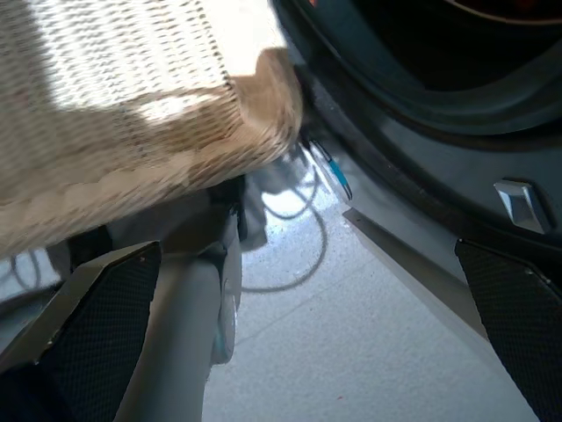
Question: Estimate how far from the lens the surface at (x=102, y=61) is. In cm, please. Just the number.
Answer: 24.2

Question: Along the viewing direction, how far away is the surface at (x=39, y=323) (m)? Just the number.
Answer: 0.062

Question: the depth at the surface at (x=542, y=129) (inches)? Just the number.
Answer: 4.6

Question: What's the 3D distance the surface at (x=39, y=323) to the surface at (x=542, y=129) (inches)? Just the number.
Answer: 6.0

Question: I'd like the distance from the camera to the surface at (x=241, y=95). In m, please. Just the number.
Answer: 0.265

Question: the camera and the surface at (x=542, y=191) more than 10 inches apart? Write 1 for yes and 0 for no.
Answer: 0

